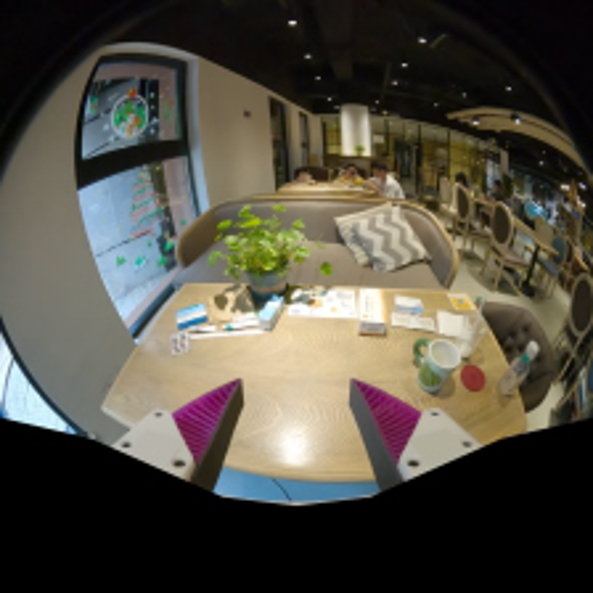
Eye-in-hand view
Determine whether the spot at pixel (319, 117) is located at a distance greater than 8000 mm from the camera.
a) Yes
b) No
b
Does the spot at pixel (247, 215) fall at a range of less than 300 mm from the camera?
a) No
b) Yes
a
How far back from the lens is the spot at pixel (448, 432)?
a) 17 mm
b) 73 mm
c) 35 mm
b
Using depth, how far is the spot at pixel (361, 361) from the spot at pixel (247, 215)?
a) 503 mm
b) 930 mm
a
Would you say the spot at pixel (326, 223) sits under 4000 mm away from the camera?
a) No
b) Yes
b
